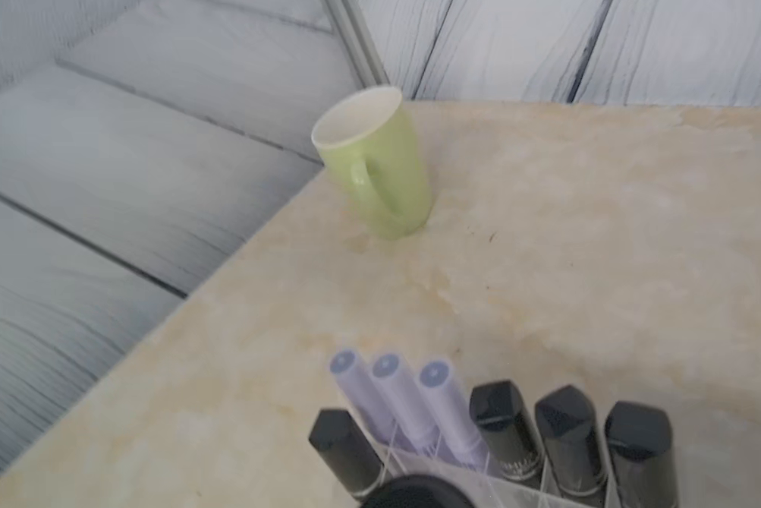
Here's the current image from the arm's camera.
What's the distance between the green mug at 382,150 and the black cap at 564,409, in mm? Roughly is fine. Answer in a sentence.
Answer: In the real scene, the green mug at 382,150 and the black cap at 564,409 are separated by 252 millimeters, point to point.
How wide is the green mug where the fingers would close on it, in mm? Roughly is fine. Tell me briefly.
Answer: The green mug has a width of 69 millimeters.
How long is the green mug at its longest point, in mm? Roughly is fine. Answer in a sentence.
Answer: The span of the green mug along its longest direction is 118 millimeters.
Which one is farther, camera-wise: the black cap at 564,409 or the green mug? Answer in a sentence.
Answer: Between the black cap at 564,409 and the green mug, the greater distance from the camera belongs to the green mug.
